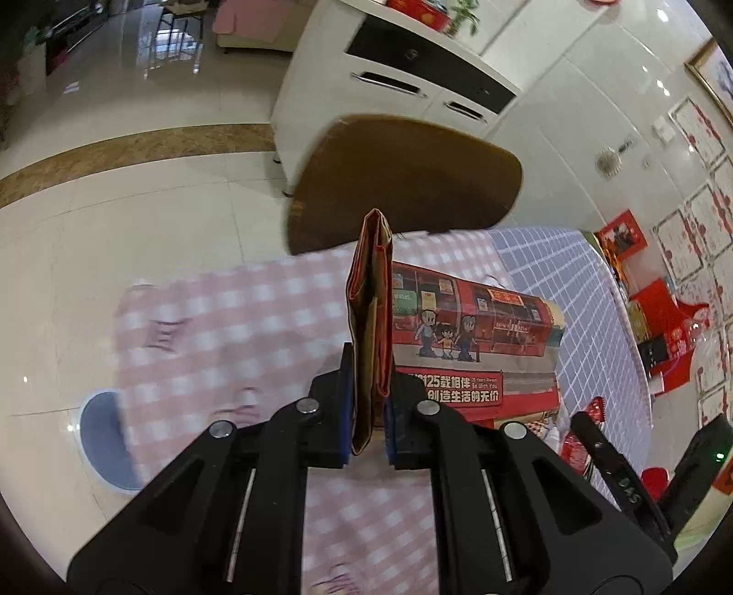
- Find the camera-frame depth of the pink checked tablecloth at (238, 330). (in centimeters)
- 17.2 cm
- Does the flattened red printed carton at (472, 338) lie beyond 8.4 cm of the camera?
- yes
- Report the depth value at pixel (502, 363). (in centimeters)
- 14.5 cm
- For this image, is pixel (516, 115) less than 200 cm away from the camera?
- yes
